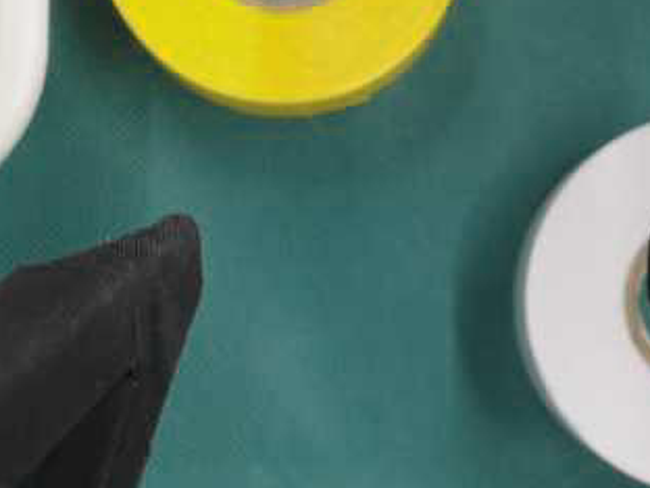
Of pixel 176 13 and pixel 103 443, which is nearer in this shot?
pixel 103 443

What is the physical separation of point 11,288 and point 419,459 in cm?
14.9

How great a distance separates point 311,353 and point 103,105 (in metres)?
0.067

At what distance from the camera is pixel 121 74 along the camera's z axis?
0.277 m

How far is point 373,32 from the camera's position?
260 millimetres

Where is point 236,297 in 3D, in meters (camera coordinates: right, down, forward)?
(-0.018, 0.011, 0.274)

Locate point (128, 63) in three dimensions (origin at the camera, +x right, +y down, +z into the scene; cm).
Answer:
(-4.1, -3.7, 27.7)

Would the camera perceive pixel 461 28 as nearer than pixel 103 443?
No

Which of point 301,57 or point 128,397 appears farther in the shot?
point 301,57

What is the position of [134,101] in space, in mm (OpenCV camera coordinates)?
(-39, -30, 276)

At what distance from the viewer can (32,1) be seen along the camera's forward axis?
0.235 metres

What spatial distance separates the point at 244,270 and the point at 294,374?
0.024 meters

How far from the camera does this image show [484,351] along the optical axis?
0.899 ft

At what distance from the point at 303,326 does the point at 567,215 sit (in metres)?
0.059

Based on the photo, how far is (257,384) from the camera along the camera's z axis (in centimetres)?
27.3

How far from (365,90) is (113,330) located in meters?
0.139

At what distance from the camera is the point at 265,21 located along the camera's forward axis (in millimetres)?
260

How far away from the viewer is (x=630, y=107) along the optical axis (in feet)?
0.910

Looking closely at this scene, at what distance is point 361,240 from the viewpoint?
0.903 feet

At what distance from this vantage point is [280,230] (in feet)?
0.903

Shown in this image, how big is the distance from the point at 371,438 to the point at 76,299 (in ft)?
0.488
